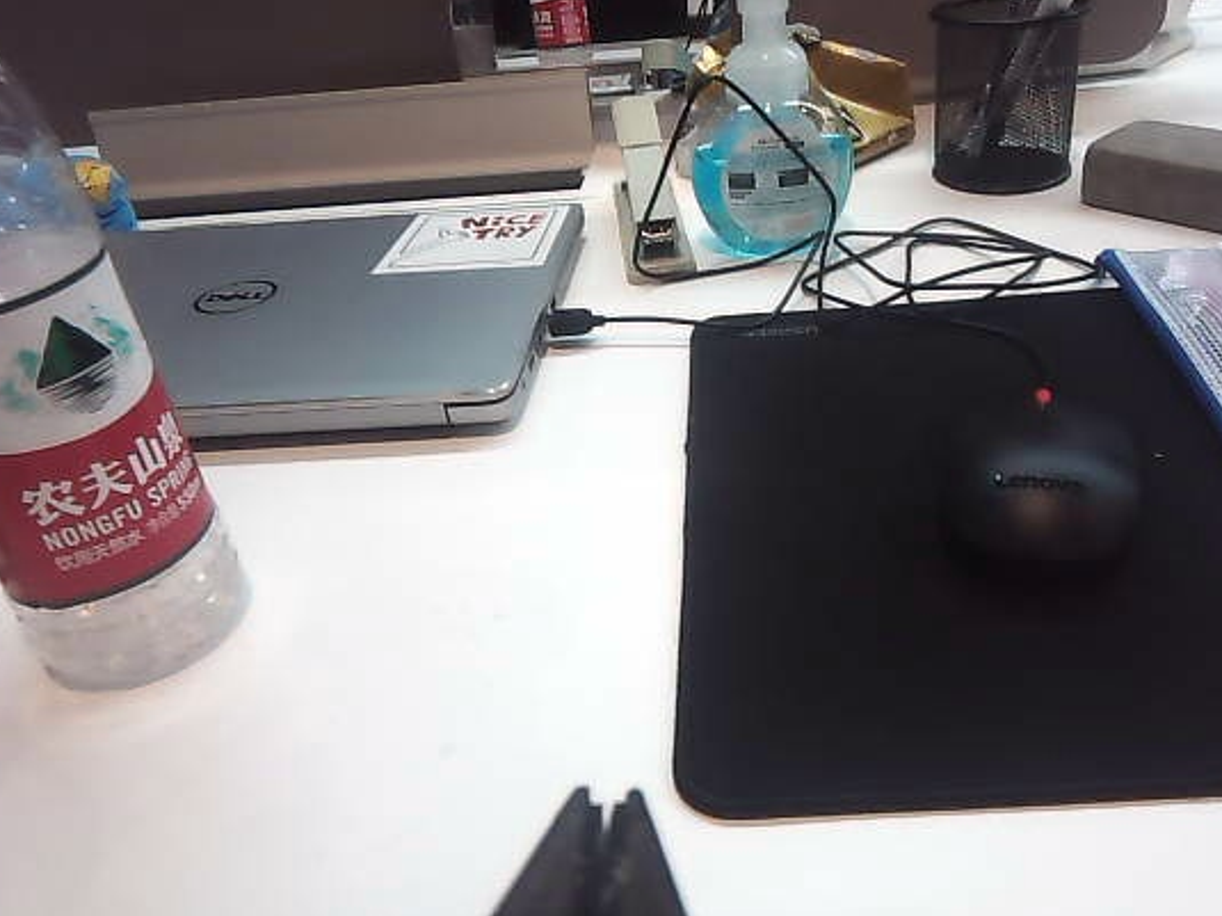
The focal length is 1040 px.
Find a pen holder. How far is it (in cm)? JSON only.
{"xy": [1006, 60], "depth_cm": 58.5}
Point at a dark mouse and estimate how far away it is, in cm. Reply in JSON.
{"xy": [1042, 487], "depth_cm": 31.8}
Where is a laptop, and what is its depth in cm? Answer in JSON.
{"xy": [387, 323], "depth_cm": 48.3}
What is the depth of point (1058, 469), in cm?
32.3
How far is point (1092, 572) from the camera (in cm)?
32.3
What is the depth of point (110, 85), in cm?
78.5
